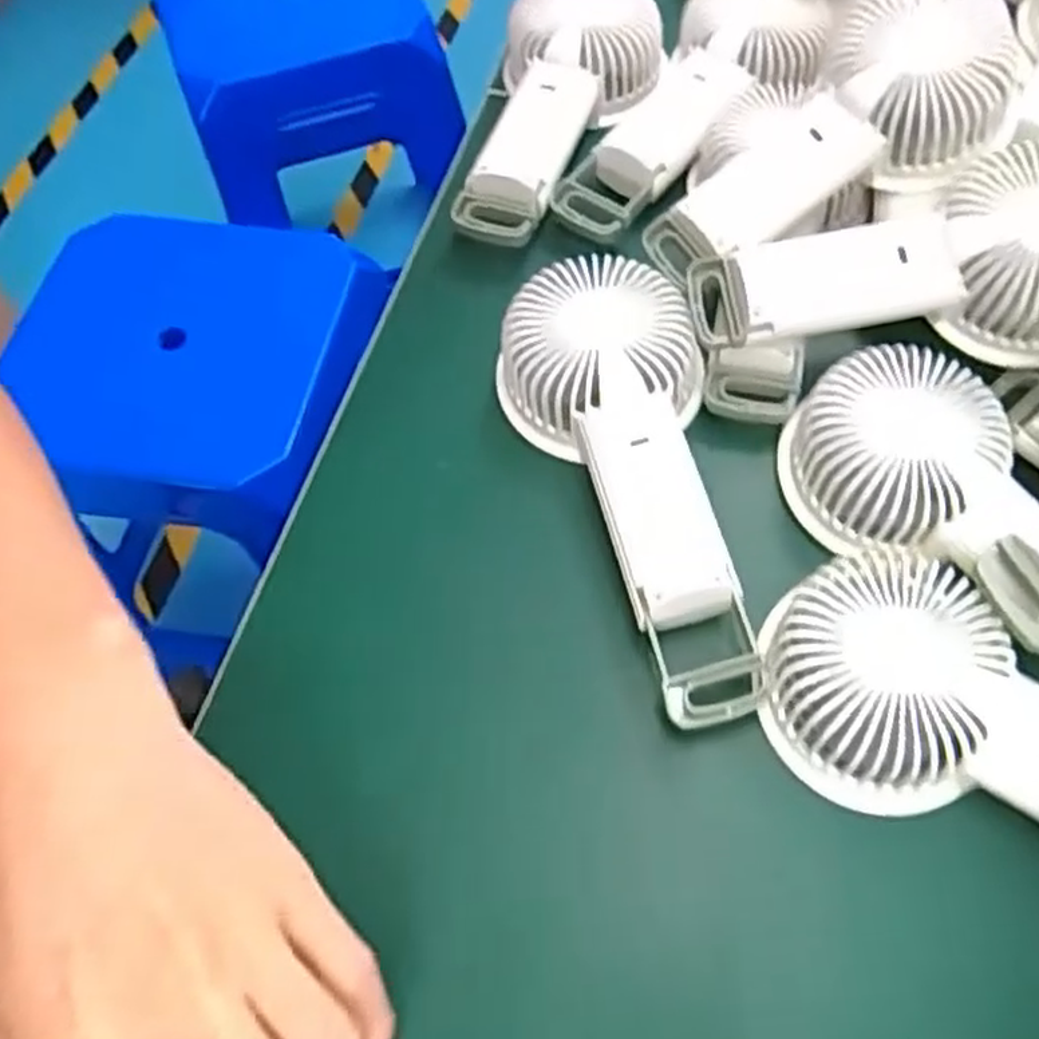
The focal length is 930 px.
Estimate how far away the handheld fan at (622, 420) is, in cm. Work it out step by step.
Opposite edges: (565, 257), (701, 731)
True size ≈ 19.6 cm
Size in the image = √((701 - 565)² + (731 - 257)²) = 493 px
Distance = focal length · true size / size in the image = 930 · 19.6 / 493 = 37.0 cm
